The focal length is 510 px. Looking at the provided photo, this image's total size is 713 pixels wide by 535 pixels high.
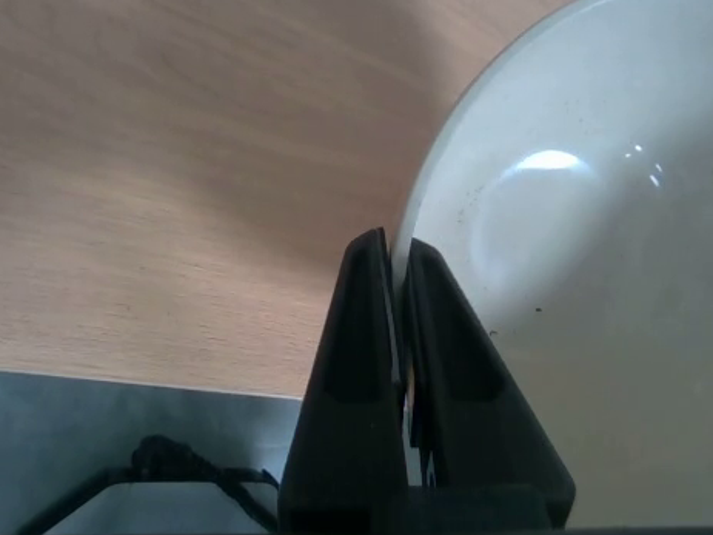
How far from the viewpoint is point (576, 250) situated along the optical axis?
0.170 metres

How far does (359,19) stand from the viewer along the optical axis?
7.83 inches

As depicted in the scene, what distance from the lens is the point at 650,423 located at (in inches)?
6.18

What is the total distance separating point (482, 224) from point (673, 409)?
0.279ft

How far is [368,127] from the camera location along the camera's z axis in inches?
7.76

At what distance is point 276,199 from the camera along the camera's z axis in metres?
0.173

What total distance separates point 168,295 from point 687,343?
167 millimetres

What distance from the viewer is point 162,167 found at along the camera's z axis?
153mm

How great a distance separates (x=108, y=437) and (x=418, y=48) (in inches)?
33.70

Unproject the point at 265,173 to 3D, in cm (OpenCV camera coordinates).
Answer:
(-3.1, -3.2, 17.1)

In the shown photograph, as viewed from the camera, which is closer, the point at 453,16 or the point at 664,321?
the point at 664,321

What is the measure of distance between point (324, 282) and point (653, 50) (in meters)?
0.121

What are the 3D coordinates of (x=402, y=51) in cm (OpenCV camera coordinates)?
(1.9, -9.1, 21.0)

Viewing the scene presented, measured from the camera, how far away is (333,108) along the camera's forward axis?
0.189 metres

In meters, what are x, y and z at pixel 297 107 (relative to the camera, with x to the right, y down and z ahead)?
(-0.021, -0.058, 0.181)

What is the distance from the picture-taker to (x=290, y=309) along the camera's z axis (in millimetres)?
172

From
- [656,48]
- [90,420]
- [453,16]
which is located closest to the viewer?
[656,48]

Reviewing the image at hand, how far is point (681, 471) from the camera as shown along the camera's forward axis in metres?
0.149

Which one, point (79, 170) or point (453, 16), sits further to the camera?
point (453, 16)

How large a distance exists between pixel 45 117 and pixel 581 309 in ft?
0.576

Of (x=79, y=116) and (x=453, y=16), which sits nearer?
(x=79, y=116)

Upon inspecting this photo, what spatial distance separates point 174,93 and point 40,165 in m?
0.045

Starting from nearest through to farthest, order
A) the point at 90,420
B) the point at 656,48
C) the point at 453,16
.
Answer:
1. the point at 656,48
2. the point at 453,16
3. the point at 90,420
